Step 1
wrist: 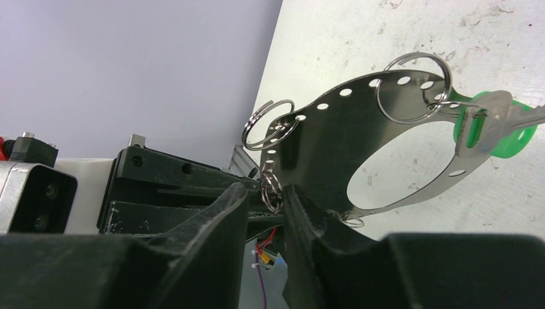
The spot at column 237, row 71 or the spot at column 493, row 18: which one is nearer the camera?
The spot at column 493, row 18.
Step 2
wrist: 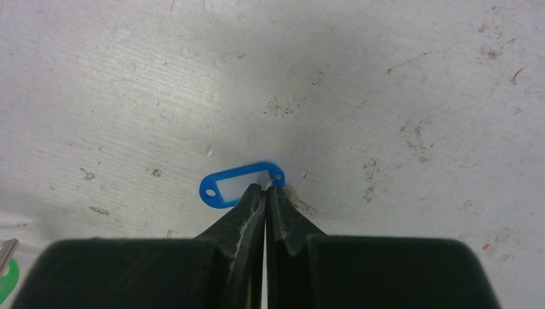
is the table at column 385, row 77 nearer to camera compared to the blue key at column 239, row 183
Yes.
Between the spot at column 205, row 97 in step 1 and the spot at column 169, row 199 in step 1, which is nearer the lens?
The spot at column 169, row 199 in step 1.
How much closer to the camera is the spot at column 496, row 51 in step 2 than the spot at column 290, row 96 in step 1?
0.411 meters.
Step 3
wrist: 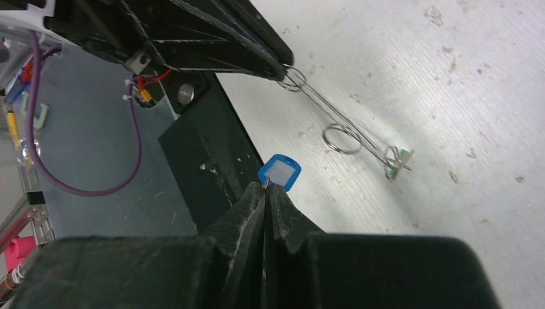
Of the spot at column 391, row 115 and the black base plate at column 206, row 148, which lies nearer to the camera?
The spot at column 391, row 115.
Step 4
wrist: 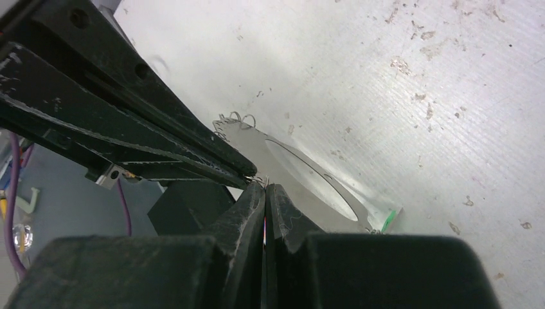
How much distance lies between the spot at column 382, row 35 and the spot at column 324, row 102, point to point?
~0.082 meters.
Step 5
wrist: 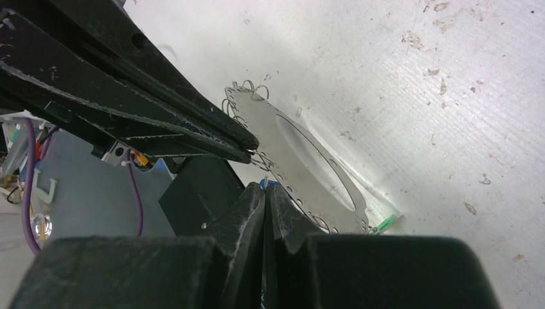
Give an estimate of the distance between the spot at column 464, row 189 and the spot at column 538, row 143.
~0.056 meters.
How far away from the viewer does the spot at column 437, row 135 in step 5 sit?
~0.228 meters.
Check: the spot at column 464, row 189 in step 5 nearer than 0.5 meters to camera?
Yes.
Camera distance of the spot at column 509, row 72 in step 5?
~0.205 meters.
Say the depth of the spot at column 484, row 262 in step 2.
~0.197 meters.
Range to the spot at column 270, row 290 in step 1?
~0.504 meters.
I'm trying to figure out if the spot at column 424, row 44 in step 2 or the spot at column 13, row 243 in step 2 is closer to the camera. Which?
The spot at column 424, row 44 in step 2.
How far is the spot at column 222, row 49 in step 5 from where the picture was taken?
~0.370 meters.
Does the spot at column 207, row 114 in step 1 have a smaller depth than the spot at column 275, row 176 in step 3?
No.
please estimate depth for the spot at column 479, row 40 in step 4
~0.225 meters.
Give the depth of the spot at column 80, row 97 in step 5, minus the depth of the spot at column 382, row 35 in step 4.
-0.141 meters.
